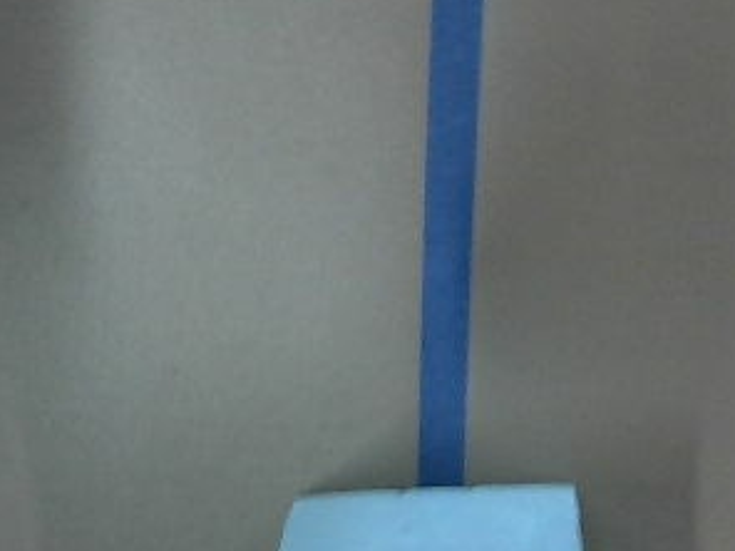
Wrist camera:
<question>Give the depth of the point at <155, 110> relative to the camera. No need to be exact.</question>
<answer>I'd estimate 23 centimeters.</answer>
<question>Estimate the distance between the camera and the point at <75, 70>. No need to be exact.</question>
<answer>Estimated at 23 centimeters.</answer>
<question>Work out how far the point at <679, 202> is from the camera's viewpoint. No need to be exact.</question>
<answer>Estimated at 23 centimeters.</answer>
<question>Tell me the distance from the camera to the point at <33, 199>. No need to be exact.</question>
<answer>It's roughly 24 centimeters from the lens.</answer>
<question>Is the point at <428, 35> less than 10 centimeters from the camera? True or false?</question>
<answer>false</answer>
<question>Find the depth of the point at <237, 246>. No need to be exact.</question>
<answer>Close to 24 centimeters.</answer>
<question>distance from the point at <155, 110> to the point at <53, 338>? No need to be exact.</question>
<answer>My estimate is 6 centimeters.</answer>
